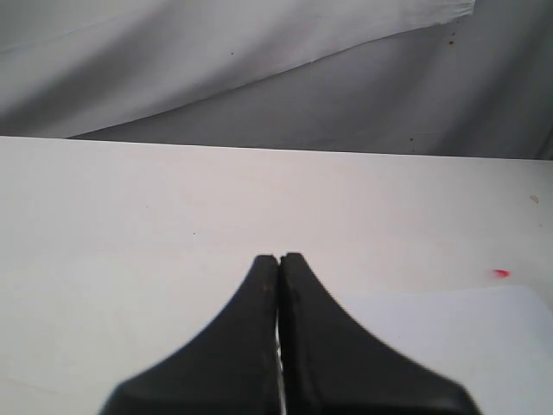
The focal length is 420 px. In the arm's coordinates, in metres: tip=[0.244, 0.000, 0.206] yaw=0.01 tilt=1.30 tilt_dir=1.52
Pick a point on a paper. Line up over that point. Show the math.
Paper: at (449, 321)
Spot straight below the gripper: below the picture
Gap right in the picture: about 0.232 m
Gap up in the picture: about 0.199 m
Picture right, in the arm's axes = (cos(yaw), sin(yaw)) = (cos(0.01), sin(0.01)) = (1.000, 0.010)
Picture up, in the arm's axes = (-sin(yaw), cos(yaw)) = (-0.010, 1.000)
Move = gap right * picture right + gap up * picture up = 0.232 * (1.000, 0.010) + 0.199 * (-0.010, 1.000) = (0.230, 0.201) m
Target = tip + move = (0.244, 0.000) + (0.230, 0.201) = (0.474, 0.201) m
Length of the move = sqrt(0.230^2 + 0.201^2) = 0.305 m
Lined up before the move (within 0.02 m)? 0.305 >= 0.02, so no
